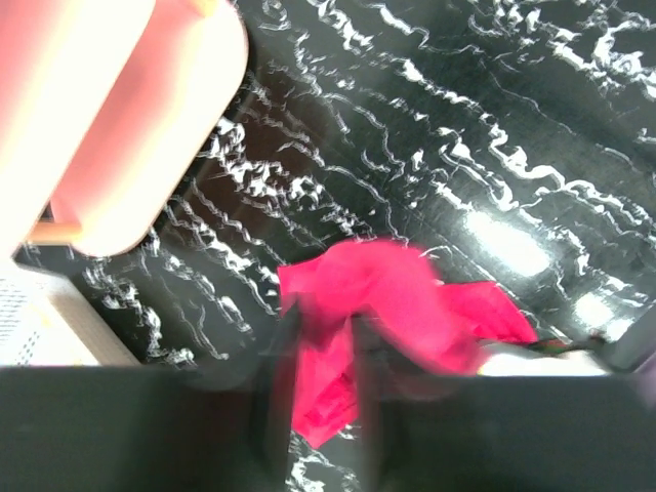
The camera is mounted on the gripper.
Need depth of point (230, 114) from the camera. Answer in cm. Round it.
That's 53 cm.
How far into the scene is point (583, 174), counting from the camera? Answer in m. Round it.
I'd say 0.42 m.
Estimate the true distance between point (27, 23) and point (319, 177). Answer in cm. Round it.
Just about 32 cm.
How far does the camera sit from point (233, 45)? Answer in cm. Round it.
50 cm.
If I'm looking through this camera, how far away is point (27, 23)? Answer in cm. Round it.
Its depth is about 37 cm.
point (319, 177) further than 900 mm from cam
no
